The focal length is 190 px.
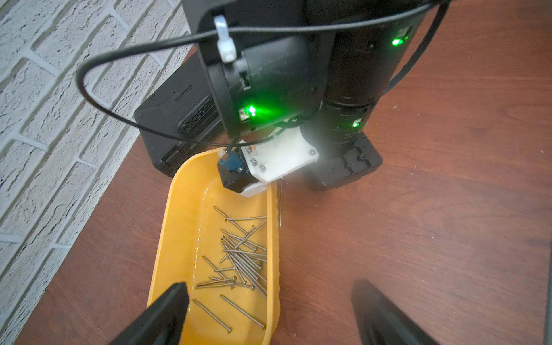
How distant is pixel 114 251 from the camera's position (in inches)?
15.47

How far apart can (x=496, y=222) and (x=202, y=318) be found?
0.369 m

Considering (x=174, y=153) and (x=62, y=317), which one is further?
(x=62, y=317)

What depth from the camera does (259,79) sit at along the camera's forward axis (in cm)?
10.5

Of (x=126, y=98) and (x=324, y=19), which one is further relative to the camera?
(x=126, y=98)

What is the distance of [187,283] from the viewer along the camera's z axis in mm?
288

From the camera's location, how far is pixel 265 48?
0.331ft

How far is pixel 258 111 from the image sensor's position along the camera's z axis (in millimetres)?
118

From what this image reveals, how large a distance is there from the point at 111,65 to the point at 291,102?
54.1 cm

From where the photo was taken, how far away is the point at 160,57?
52.9 cm

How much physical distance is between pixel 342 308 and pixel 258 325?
4.22 inches

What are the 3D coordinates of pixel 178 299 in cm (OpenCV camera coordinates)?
(-4.0, 5.0, 8.4)

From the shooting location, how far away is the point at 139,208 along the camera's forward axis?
16.16 inches

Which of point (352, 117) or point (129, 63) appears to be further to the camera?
point (129, 63)

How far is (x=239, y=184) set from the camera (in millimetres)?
213

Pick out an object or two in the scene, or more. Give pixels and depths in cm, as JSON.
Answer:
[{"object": "yellow storage box", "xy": [179, 232], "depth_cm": 29.0}]

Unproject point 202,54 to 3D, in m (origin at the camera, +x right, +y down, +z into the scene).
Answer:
(-0.034, -0.057, 0.095)

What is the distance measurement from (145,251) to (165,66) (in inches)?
18.30
